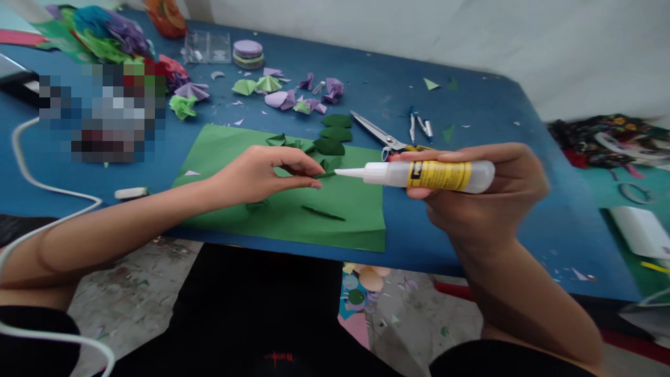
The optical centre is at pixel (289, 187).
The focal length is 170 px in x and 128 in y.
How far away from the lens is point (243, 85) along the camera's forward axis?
0.945 ft

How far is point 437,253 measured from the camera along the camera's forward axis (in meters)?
0.215

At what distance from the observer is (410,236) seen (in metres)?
0.222

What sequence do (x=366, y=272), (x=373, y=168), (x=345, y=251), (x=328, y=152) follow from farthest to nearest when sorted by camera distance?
(x=366, y=272) → (x=328, y=152) → (x=345, y=251) → (x=373, y=168)

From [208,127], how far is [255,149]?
0.181 metres

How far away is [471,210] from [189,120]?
371 mm

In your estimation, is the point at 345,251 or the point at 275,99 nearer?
the point at 345,251

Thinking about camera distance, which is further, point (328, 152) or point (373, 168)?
point (328, 152)

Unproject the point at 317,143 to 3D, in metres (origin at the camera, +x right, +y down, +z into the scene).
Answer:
(0.044, -0.091, 0.259)

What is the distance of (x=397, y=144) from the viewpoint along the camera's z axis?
0.275 m

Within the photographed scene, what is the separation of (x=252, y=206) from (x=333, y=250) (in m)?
0.129

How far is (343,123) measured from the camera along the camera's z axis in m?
0.288

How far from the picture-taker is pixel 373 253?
21.3cm

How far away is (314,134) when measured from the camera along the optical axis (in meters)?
0.282

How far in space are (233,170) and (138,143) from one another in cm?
21.2

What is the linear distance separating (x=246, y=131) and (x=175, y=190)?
0.173 m

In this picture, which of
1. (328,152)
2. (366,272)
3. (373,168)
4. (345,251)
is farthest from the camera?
(366,272)

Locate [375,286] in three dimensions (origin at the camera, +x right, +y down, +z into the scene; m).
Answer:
(0.433, 0.661, 0.837)

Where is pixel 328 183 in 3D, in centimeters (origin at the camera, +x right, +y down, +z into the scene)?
(5.9, -0.8, 25.0)

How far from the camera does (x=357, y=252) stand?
0.212m

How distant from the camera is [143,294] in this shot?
0.847 meters

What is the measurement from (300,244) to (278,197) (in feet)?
0.286

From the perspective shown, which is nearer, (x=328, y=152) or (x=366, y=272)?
(x=328, y=152)
